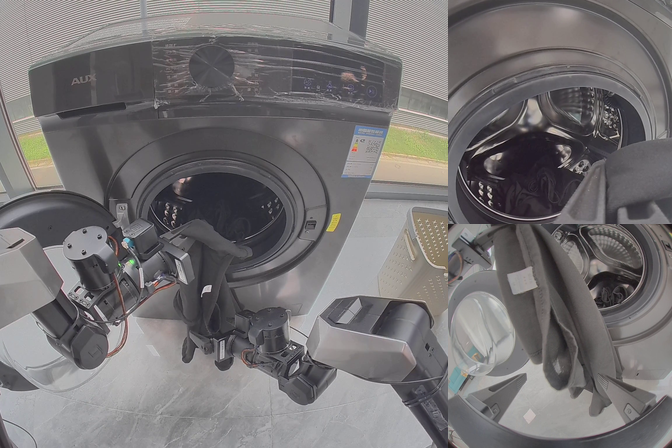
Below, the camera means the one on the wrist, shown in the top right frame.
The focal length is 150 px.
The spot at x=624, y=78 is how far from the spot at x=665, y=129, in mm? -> 173 millimeters
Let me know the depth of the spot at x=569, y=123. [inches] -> 20.4 inches
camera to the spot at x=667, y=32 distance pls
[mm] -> 176 millimeters
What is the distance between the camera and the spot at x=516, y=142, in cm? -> 46.8 centimeters
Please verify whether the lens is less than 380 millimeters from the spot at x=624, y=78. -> Yes
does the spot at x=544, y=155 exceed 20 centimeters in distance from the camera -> Yes
